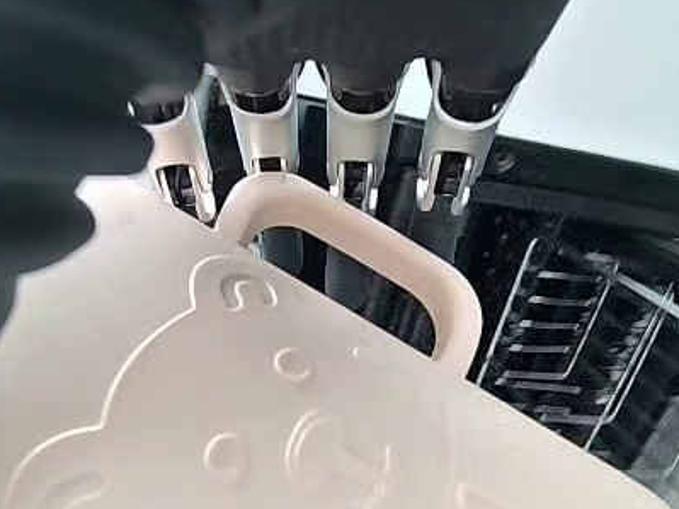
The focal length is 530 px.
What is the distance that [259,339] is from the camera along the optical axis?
0.279 ft

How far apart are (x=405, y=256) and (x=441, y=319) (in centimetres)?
1.8

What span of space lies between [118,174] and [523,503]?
7.7 cm

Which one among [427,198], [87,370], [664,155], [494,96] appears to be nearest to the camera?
[87,370]

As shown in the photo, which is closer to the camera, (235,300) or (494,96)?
(235,300)

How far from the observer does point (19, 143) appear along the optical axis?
0.159ft

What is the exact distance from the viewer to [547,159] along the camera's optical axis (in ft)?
0.939

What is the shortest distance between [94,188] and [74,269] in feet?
0.055

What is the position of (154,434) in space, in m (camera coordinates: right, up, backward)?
(-0.026, -0.025, -0.072)

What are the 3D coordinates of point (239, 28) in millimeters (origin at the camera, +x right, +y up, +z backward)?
(-13, 28, -68)

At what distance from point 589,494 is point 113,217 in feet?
0.307

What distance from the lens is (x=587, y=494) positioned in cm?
9.0

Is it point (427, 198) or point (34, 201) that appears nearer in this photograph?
point (34, 201)

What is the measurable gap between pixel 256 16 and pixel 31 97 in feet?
0.098

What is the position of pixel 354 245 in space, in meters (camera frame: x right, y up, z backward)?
(0.004, 0.002, -0.134)

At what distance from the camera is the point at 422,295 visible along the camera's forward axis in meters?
0.131

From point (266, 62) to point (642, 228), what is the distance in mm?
304

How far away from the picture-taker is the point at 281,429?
7.8 cm

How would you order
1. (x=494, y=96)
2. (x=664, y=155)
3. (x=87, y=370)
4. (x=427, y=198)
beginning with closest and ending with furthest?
1. (x=87, y=370)
2. (x=494, y=96)
3. (x=427, y=198)
4. (x=664, y=155)

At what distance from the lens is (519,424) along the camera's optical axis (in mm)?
95

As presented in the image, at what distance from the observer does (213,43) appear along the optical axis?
0.222ft

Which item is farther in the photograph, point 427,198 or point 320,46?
point 427,198

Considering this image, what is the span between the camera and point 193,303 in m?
0.085
